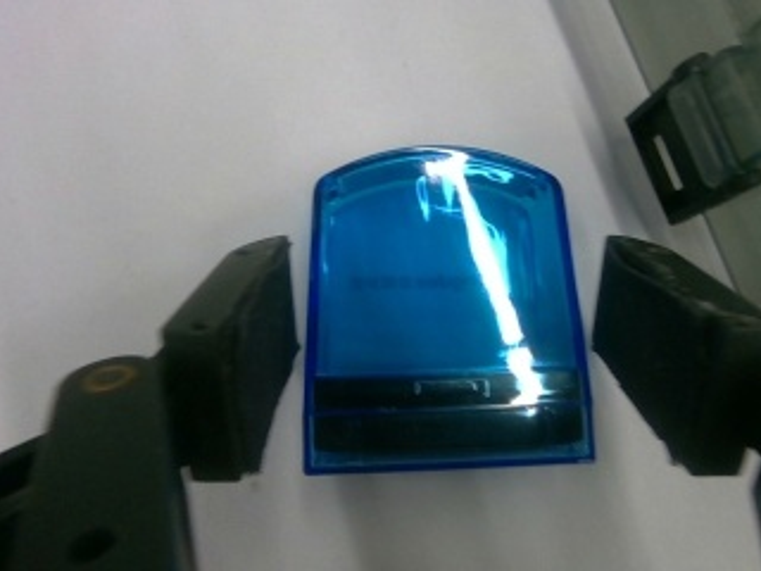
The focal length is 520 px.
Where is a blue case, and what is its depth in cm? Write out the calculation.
Location: (445, 315)
Edge pixels: (434, 145), (450, 466)
Size in the image = √((450 − 434)² + (466 − 145)²) = 321 px
Actual size ≈ 5.9 cm
Depth = focal length × actual size ÷ size in the image = 520 × 5.9 ÷ 321 = 9.6 cm
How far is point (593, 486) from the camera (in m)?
0.106
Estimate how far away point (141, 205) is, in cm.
11.0
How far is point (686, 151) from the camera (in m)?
0.102
